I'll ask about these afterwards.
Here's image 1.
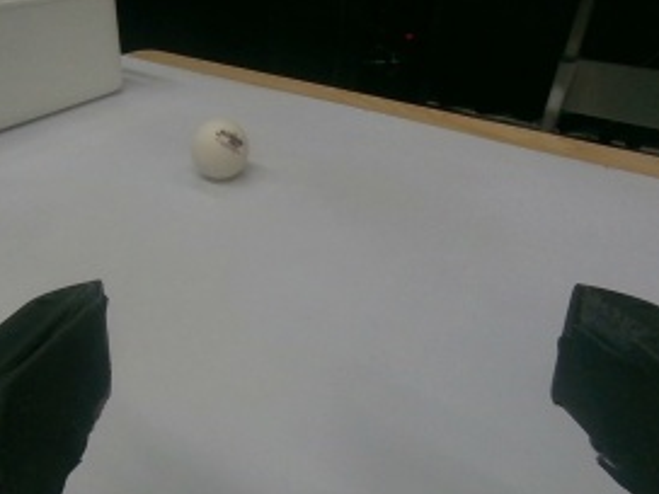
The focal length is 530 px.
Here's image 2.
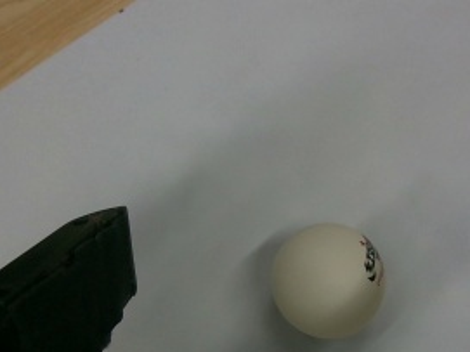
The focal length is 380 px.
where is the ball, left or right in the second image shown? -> Right
